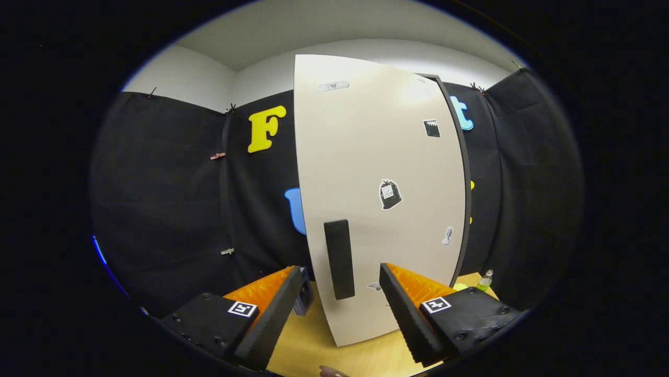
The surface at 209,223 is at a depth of 730 mm.
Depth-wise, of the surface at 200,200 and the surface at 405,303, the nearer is the surface at 405,303.
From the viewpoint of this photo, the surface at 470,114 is 714 mm away.
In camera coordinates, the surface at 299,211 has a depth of 812 mm.
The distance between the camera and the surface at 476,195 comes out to 785 mm.
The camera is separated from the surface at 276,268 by 876 mm.
